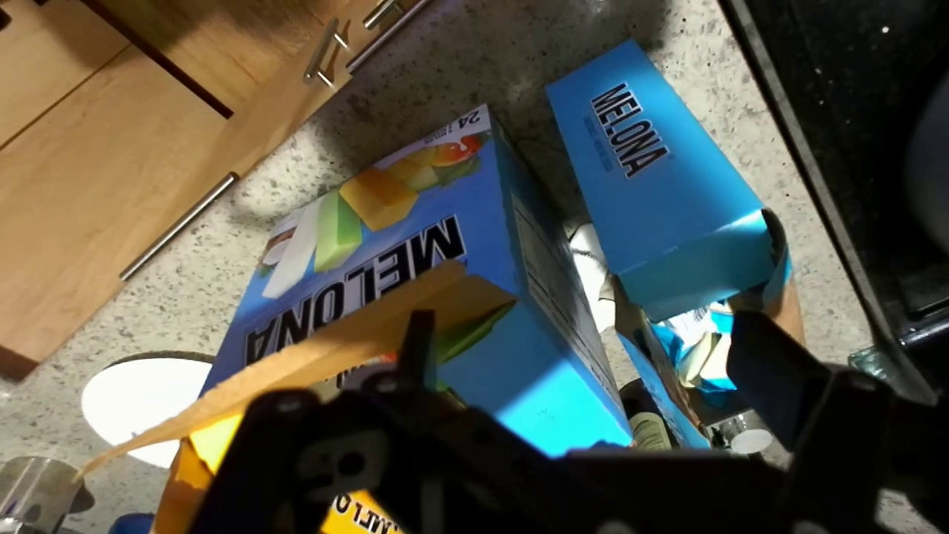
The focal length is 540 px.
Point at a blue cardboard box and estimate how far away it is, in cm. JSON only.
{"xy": [442, 205], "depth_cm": 32.6}
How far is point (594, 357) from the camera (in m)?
0.309
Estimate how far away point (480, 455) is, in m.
0.086
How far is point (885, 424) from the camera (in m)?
0.097
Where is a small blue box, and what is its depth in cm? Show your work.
Location: (673, 205)
Edge pixels: (585, 202), (721, 153)
Apparent size = sqrt((721 - 585)^2 + (202 - 153)^2) = 145 px
Physical size: about 6.6 cm
Distance from the camera = focal length * physical size / apparent size = 540 * 6.6 / 145 = 24.6 cm
